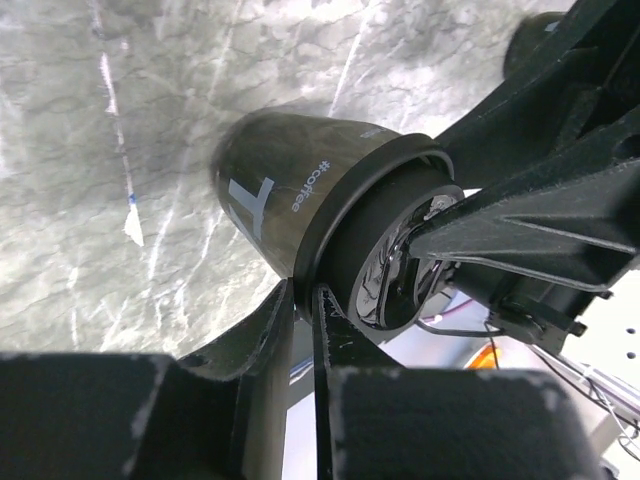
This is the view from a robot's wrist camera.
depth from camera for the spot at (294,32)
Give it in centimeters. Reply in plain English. Measured from the camera, the spot at (294,32) is 19.2cm away.
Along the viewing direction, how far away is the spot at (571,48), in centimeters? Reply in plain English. The camera sees the spot at (571,48) at a depth of 14.0cm.
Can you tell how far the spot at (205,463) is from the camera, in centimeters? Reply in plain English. In this image, the depth of the spot at (205,463) is roughly 5.5cm.
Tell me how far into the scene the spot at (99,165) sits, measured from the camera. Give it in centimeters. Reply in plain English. Relative to the camera, the spot at (99,165) sits at a depth of 16.2cm.
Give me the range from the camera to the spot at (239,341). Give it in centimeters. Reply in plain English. The camera sees the spot at (239,341) at a depth of 8.7cm.
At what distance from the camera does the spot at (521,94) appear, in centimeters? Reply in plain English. The spot at (521,94) is at a depth of 15.2cm.
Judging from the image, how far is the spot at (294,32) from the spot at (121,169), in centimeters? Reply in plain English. The spot at (294,32) and the spot at (121,169) sit about 10.6cm from each other.
